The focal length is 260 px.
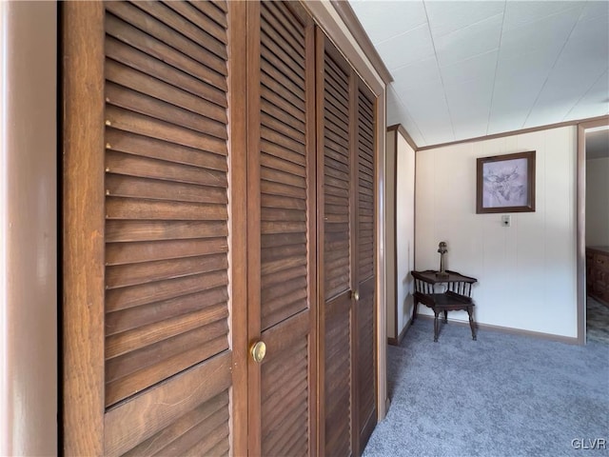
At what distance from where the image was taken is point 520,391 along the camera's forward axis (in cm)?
195

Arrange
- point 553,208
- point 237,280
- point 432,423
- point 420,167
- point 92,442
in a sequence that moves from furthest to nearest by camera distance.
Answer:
point 420,167, point 553,208, point 432,423, point 237,280, point 92,442

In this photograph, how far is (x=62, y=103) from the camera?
391 mm

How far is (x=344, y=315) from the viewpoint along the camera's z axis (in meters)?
1.24

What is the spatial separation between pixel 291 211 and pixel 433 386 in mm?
1996

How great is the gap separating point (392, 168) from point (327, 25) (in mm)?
1812

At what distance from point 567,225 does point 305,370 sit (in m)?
3.26

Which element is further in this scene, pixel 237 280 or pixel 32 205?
pixel 237 280

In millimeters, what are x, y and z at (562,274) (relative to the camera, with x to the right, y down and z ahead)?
(2676, 478, 2727)

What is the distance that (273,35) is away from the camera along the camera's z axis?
798 millimetres

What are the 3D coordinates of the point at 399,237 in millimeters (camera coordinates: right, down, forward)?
(1003, 96, 2787)

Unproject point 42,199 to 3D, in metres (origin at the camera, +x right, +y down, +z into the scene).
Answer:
(-0.36, -0.04, 0.36)

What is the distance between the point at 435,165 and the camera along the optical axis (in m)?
3.37

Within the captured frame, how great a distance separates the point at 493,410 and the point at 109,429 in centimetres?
224

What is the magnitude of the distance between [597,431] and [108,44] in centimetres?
282

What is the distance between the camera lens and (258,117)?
72 cm

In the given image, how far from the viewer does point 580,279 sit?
2627 millimetres

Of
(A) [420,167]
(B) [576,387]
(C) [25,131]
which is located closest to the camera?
(C) [25,131]

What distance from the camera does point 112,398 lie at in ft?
1.46

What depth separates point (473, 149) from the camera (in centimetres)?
315

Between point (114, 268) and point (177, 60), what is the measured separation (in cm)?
42

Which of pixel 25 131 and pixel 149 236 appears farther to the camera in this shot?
pixel 149 236
